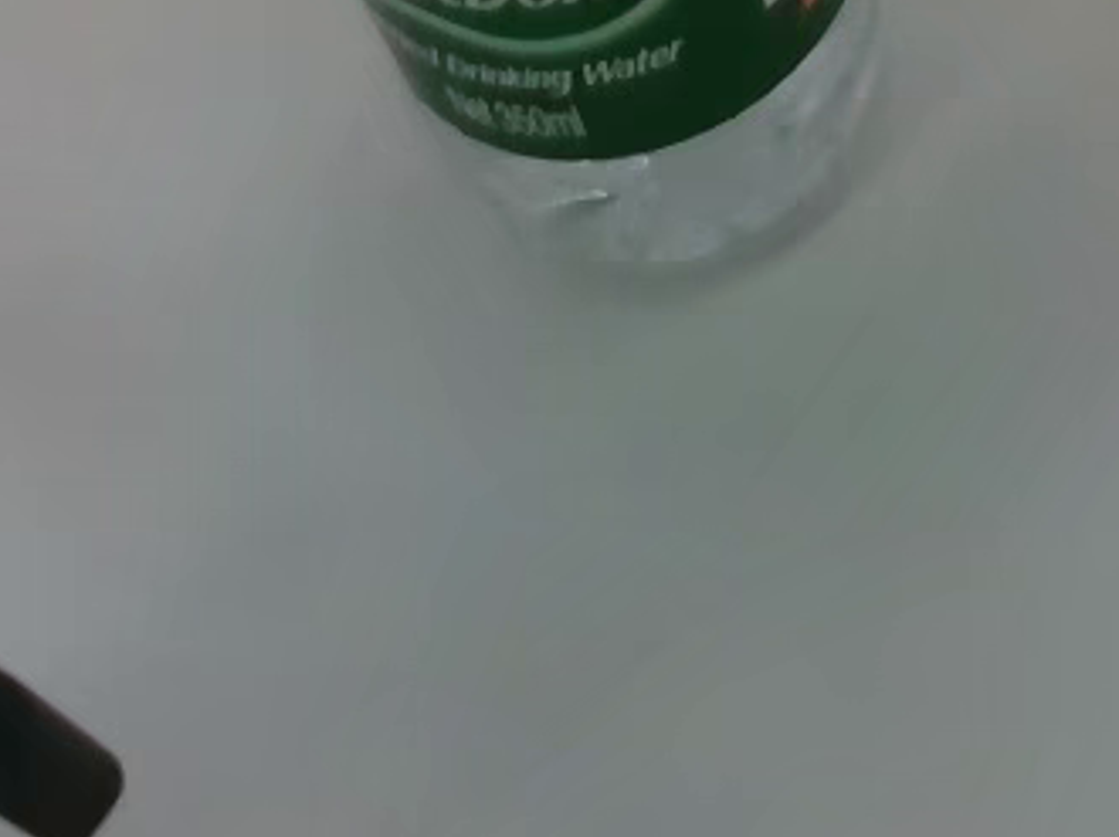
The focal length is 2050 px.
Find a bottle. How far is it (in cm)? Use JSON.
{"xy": [642, 59], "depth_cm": 22.3}
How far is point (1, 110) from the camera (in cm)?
29.7
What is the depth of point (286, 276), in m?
0.277
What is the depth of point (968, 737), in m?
0.233
